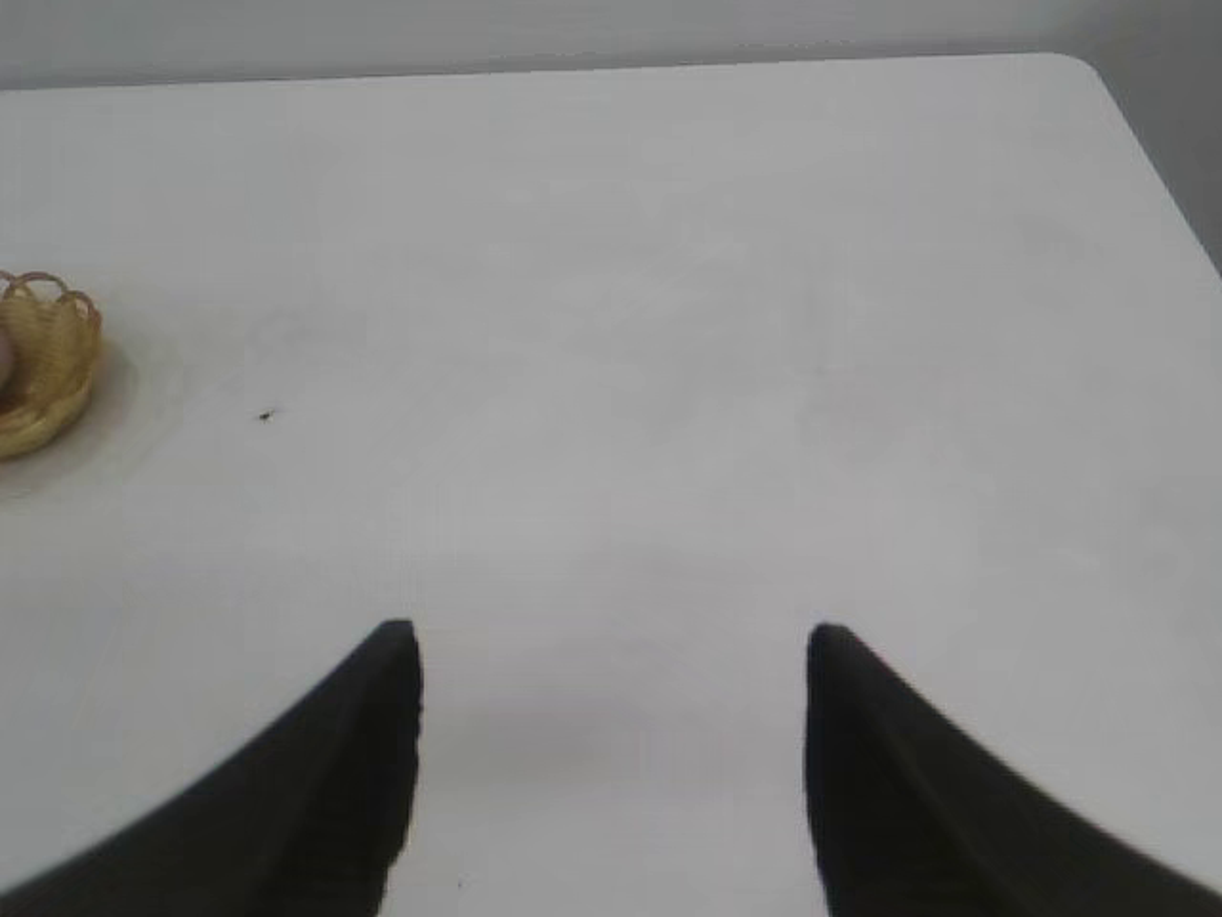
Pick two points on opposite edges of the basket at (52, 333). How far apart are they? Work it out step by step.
Physical size ≈ 3.9 cm
Edge pixels: (14, 365), (96, 365)
Size in pixels = 96 − 14 = 82 px
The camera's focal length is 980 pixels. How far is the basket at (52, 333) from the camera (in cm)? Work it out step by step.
Distance = focal length × physical size / size in pixels = 980 × 3.9 / 82 = 46.6 cm
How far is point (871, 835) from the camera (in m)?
0.097
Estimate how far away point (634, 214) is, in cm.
54.3
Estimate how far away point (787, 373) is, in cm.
46.0
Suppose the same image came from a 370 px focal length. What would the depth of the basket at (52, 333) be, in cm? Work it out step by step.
Distance = focal length × physical size / size in pixels = 370 × 3.9 / 82 = 17.6 cm
